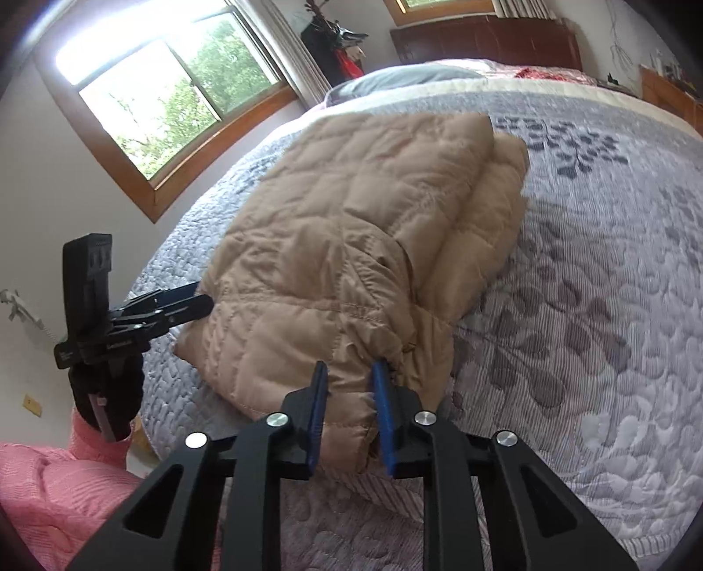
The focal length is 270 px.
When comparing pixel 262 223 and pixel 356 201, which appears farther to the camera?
pixel 262 223

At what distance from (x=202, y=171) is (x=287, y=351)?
163.1cm

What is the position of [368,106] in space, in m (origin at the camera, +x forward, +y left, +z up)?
(0.557, -0.043, 0.493)

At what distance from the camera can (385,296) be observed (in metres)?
0.114

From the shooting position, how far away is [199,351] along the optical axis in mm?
181

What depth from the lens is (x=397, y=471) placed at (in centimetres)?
6.4

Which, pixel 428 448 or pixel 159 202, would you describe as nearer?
pixel 428 448

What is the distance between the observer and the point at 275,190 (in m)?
0.208

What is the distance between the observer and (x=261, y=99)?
58.02 inches

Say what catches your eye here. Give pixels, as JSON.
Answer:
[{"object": "window", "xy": [167, 97]}]

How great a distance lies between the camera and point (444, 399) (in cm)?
14.9

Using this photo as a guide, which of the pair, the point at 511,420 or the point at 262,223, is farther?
the point at 262,223

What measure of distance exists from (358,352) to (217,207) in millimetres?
600

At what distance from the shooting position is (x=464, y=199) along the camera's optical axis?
130 millimetres

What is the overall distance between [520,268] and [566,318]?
51 mm

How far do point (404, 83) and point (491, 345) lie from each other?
105.7cm

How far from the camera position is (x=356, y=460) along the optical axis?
3.96 inches

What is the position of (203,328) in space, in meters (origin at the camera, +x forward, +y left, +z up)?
(0.186, 0.116, -0.022)
